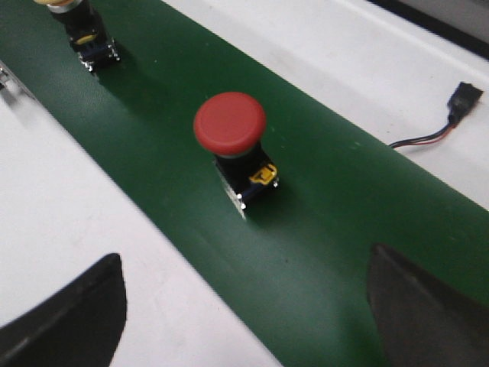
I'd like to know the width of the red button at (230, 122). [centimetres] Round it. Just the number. 4
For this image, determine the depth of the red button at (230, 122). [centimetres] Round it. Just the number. 19
